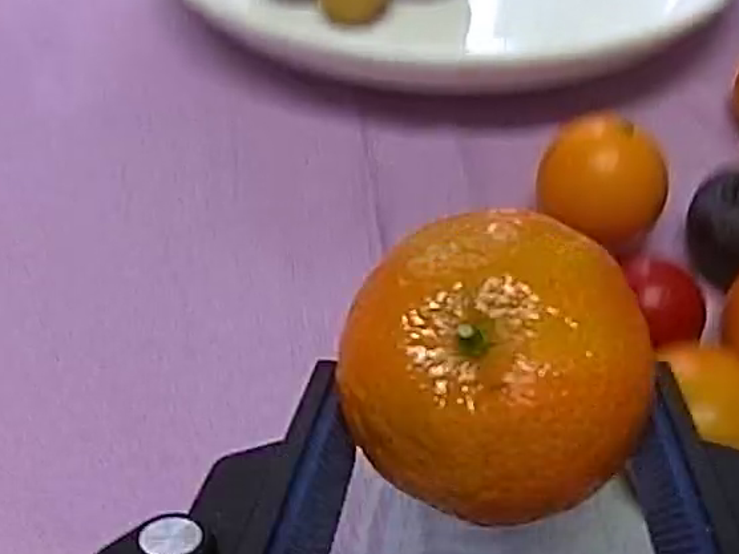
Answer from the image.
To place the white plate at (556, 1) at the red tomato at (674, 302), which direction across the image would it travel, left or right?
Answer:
right
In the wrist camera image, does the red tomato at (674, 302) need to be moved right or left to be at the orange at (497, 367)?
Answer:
left
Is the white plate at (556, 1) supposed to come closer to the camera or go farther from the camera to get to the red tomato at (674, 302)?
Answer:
closer
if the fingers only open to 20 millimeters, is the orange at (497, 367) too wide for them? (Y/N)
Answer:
Y
